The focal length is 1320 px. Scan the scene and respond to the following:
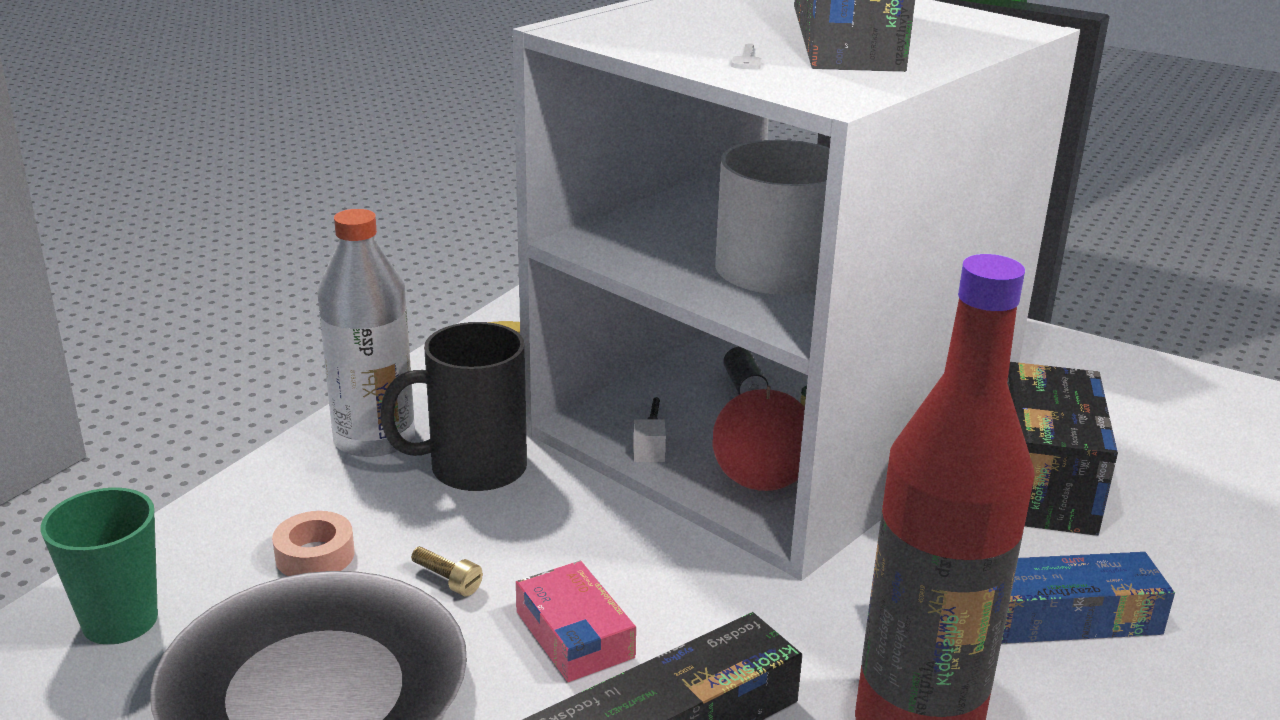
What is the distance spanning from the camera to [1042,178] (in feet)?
3.229

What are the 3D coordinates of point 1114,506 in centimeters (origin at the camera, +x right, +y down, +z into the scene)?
(35.9, 11.1, 99.7)

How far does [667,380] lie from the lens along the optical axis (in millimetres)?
1129

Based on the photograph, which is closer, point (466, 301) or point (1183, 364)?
point (1183, 364)

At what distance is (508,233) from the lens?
11.079 ft

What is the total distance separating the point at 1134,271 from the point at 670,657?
278.0 cm

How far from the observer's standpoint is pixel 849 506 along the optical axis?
3.041ft

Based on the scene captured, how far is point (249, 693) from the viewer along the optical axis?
797 millimetres

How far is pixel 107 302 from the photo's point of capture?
9.795 feet

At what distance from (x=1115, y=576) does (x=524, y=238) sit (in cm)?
47.6

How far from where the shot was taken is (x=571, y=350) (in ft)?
3.496

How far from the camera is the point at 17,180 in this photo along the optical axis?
2149mm

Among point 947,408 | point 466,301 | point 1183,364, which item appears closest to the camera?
point 947,408

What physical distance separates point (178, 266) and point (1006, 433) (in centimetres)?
281.6

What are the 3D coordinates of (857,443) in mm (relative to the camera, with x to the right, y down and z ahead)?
(149, 57, 902)

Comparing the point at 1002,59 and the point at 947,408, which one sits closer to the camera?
the point at 947,408

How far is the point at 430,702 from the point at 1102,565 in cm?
44.5
